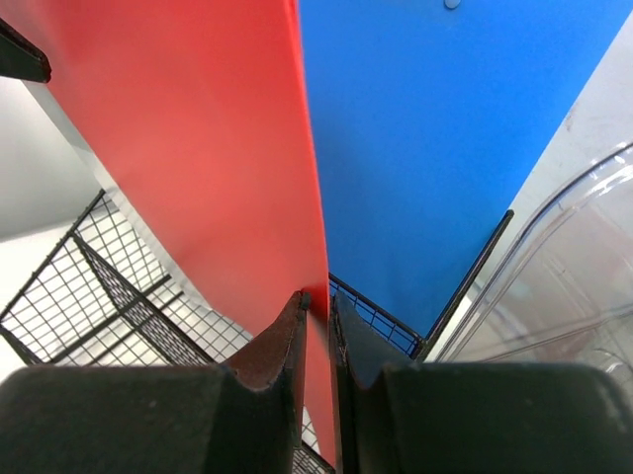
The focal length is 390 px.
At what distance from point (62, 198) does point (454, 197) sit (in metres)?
0.58

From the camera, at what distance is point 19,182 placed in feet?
1.74

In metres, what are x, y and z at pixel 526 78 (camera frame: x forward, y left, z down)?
(0.184, -0.098, -0.077)

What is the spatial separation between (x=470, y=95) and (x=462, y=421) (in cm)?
19.6

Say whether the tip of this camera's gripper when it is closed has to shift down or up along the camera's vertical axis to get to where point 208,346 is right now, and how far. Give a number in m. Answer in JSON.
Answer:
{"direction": "down", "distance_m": 0.086}

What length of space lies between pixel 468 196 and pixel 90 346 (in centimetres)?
38.2

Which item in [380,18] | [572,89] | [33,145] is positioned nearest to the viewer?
[572,89]

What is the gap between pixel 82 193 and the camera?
0.58m

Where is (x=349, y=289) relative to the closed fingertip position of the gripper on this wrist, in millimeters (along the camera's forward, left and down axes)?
(115, -21, 11)

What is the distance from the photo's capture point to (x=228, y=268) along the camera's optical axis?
22.4cm

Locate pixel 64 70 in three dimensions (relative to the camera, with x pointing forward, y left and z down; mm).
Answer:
(188, 126, -83)

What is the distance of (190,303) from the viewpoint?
1.403 ft

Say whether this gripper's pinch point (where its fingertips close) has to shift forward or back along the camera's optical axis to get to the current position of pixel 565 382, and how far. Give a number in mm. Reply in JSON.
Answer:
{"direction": "back", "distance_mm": 115}

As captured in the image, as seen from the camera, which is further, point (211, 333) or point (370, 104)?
point (211, 333)

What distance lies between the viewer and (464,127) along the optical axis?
0.21 meters

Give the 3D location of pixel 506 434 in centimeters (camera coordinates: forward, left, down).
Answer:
(3.1, -1.5, 1.5)

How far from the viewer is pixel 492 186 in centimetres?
21.1

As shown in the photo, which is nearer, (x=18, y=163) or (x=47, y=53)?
(x=47, y=53)

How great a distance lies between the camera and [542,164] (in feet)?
1.32

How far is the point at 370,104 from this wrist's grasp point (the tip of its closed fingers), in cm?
13.3

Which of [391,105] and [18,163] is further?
[18,163]

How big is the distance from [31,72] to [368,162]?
17.1cm

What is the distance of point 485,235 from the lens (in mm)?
223

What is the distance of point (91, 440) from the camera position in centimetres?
3.0

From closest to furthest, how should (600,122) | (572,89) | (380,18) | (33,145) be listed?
(572,89)
(380,18)
(600,122)
(33,145)

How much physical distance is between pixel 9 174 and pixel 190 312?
339 mm

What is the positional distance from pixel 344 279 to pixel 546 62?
175 mm
